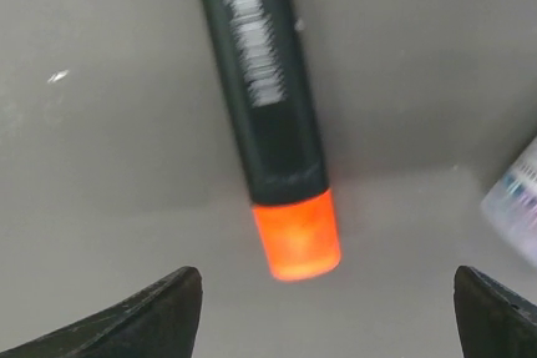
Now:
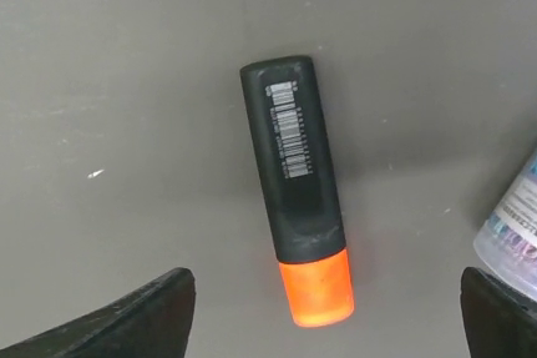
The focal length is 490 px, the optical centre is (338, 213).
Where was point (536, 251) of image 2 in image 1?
out of view
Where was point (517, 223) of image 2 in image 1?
[535, 185]
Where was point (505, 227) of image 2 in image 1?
[520, 189]
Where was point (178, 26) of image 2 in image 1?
out of view
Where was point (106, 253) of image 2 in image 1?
[65, 174]
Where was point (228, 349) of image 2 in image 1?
hidden
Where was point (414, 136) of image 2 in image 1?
[428, 77]
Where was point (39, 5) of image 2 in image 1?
out of view
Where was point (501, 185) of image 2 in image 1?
[514, 145]
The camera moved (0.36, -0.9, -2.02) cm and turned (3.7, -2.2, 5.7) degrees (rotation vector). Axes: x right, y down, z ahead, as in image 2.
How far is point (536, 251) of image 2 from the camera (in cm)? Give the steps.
Match in image 1: out of view, so can't triangulate
Depth: about 17.0 cm
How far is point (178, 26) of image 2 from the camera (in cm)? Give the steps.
Match in image 1: out of view, so can't triangulate
Depth: about 15.2 cm
